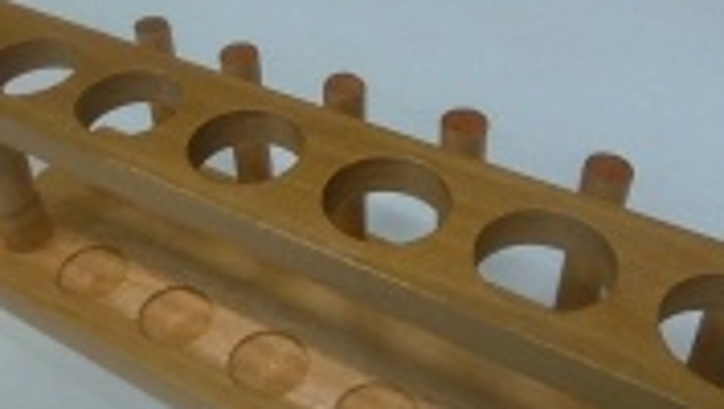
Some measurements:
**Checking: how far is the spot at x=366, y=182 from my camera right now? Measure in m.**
0.169 m

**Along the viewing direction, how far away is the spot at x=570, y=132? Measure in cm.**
30.1 cm

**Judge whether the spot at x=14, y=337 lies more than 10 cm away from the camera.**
yep

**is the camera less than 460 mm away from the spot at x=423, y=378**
yep

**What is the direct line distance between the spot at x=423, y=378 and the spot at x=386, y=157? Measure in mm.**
71 mm

